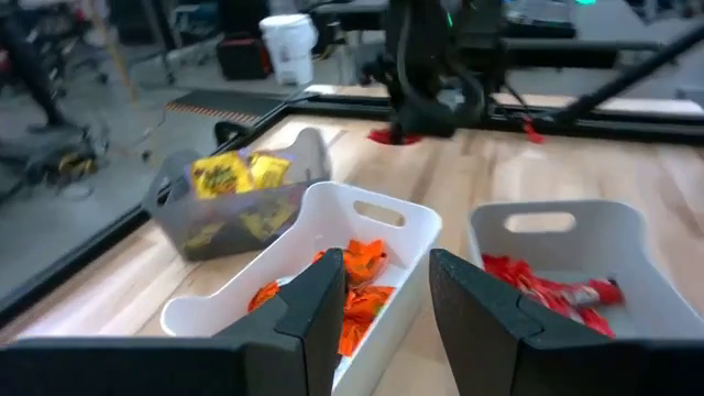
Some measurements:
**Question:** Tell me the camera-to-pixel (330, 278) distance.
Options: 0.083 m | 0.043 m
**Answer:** 0.083 m

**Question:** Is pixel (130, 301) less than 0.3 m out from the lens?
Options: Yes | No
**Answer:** No

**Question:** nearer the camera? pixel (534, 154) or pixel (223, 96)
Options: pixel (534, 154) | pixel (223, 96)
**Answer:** pixel (534, 154)

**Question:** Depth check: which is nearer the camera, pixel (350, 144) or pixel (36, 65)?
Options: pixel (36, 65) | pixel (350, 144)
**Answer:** pixel (350, 144)

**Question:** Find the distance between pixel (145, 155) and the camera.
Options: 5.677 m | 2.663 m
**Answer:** 2.663 m

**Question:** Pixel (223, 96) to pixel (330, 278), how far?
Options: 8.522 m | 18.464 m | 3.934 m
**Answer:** 3.934 m

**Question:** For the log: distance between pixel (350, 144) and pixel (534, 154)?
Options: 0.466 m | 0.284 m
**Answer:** 0.284 m

